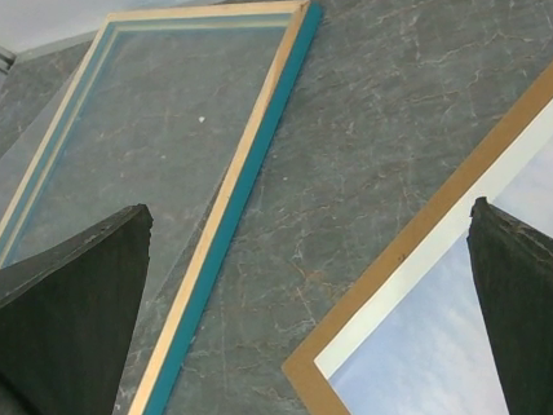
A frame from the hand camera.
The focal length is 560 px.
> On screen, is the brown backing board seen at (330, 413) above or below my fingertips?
below
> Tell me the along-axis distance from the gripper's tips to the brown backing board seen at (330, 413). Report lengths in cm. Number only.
1.3
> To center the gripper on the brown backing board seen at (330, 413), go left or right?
right
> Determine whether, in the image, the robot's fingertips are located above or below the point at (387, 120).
below
